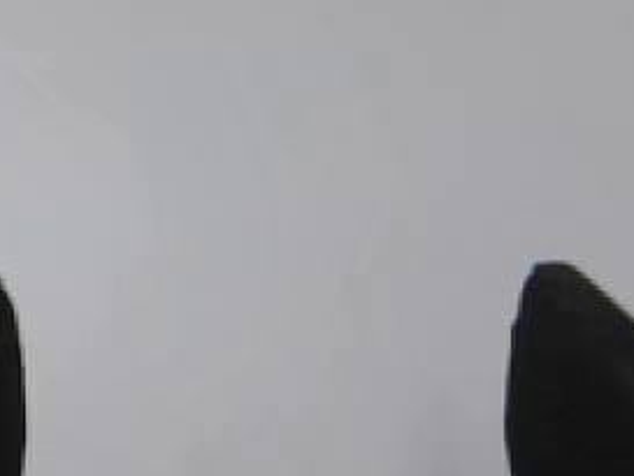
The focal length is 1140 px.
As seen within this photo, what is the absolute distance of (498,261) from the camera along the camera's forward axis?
0.34 meters

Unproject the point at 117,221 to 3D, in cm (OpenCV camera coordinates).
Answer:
(-6.0, -0.5, 34.1)

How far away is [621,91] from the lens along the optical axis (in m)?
0.36

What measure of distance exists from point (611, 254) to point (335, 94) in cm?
9.7

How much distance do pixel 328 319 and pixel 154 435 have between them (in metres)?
0.06

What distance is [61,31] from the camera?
1.202ft

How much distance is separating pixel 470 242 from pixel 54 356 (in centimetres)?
12.5

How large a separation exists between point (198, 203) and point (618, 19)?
5.93 inches

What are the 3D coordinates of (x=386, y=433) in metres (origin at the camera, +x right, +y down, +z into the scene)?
(0.019, 0.053, 0.320)

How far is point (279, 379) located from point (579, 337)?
0.23 m

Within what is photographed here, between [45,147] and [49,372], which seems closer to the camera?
[49,372]

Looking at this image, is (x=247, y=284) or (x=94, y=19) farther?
(x=94, y=19)

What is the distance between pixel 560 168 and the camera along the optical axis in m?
0.35

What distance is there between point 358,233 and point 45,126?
4.08 inches

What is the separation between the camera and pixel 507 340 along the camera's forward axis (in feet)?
1.08

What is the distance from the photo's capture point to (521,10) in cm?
37.3

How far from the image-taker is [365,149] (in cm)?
35.2

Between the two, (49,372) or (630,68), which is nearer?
(49,372)

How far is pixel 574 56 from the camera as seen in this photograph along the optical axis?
36.6 centimetres

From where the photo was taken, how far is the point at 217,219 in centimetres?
34.2

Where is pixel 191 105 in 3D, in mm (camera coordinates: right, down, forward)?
(-40, -42, 357)
